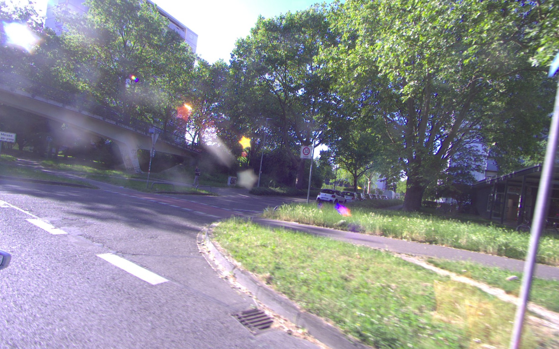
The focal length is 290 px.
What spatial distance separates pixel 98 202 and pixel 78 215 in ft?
7.93

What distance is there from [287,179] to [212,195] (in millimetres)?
34302

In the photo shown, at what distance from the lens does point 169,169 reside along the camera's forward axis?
3731cm

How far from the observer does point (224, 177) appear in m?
35.0

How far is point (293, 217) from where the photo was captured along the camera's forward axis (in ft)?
35.8

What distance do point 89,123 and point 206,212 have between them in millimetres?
22929

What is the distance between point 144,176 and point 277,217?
22.7m

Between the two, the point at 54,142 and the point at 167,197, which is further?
the point at 54,142

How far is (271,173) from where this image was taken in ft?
139

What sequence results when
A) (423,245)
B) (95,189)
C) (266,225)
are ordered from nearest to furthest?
1. (423,245)
2. (266,225)
3. (95,189)

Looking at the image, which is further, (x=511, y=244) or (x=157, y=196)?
(x=157, y=196)

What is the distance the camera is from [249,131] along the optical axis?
36559mm

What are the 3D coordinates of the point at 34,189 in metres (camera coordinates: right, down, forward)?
(-9.28, 0.25, 10.83)

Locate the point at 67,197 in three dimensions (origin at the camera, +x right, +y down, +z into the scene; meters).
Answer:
(-7.27, 0.49, 9.82)

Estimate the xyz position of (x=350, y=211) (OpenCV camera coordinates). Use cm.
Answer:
(299, 123, 1238)

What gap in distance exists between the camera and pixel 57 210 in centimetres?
732

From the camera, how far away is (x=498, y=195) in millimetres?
26159

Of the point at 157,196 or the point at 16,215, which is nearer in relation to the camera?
the point at 16,215

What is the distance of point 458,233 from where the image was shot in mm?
8913

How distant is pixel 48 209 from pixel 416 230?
10.4 meters

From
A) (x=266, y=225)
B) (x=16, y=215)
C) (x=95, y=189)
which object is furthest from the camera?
(x=95, y=189)

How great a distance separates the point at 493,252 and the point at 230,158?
32.8m

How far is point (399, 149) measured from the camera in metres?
19.1
